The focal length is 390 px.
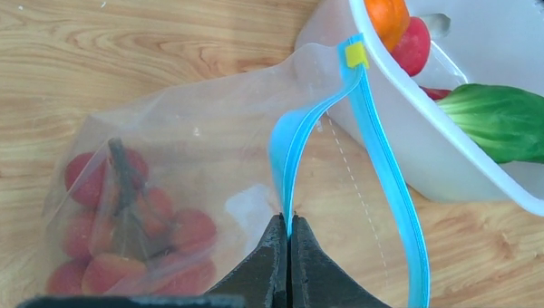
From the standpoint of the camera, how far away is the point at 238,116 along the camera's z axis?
0.40 metres

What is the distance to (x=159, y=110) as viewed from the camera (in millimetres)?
370

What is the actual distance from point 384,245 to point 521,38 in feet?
1.07

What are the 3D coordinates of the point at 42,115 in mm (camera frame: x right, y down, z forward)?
(-186, -31, 329)

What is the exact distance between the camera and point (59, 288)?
0.29 metres

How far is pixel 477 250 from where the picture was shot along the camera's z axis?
1.716ft

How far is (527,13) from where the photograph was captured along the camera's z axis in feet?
1.58

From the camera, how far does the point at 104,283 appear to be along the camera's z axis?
0.952 ft

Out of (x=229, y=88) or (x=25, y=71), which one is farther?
(x=229, y=88)

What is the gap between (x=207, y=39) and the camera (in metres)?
0.41

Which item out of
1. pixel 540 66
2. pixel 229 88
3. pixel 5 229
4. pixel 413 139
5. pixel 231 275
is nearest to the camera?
pixel 231 275

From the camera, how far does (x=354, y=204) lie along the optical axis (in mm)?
448

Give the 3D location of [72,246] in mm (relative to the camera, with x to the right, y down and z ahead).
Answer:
(-153, 72, 303)

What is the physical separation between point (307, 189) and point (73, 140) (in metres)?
0.23

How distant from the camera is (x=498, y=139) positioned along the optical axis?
41.2cm

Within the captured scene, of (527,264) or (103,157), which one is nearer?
(103,157)

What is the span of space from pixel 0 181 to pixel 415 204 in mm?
434

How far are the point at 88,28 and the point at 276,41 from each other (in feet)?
0.62

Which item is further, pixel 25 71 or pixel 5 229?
pixel 25 71

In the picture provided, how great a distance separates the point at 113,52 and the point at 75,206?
0.473 ft

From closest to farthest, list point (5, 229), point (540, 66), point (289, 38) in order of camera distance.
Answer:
point (5, 229), point (289, 38), point (540, 66)

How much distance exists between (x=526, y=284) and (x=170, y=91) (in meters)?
0.57

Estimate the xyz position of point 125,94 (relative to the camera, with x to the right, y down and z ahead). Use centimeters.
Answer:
(-13.1, -5.3, 36.2)
